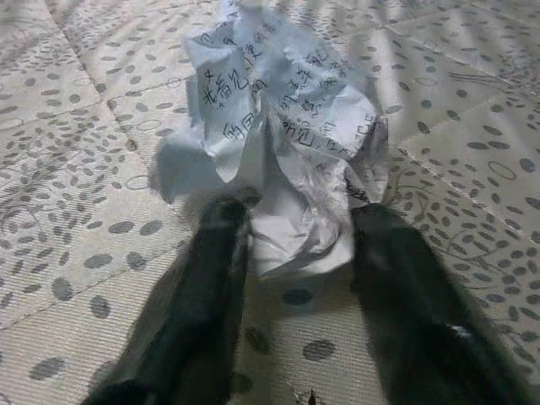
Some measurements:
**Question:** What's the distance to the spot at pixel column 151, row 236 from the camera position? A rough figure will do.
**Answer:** about 11 cm

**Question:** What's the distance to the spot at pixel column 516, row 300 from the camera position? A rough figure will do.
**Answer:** about 10 cm

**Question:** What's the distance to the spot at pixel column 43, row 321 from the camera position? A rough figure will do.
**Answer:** about 10 cm

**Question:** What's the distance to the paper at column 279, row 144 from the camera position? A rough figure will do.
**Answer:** about 10 cm

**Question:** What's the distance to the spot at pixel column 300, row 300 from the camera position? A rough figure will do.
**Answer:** about 10 cm

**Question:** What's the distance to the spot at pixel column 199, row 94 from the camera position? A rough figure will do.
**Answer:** about 10 cm

